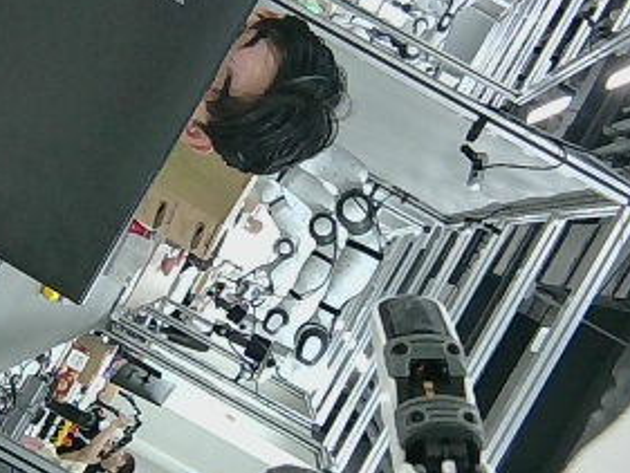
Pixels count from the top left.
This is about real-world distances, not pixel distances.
1. Checking: how far is the spot at pixel (563, 182) from the spot at pixel (151, 39)?
They're about 182.4 centimetres apart.
2. What's the distance to the spot at pixel (200, 79) from the camera position?
About 71.5 centimetres.
3. From where this photo was taken, how far away is the spot at pixel (563, 182)?
About 241.0 centimetres.
4. The spot at pixel (151, 39) is less than 160 centimetres from camera, true?
Yes
5. Are the camera and the spot at pixel (427, 84) less than 400 centimetres apart?
Yes
6. Could you check which is nearer to the camera, the spot at pixel (404, 75) or the spot at pixel (10, 41)?
It's the spot at pixel (10, 41).
7. Tell me how far into the scene the spot at pixel (595, 460) sits, measured from the camera.
Close to 9.3 centimetres.
8. what is distance between the spot at pixel (404, 75) and the spot at pixel (595, 460)
About 213.8 centimetres, straight-line.
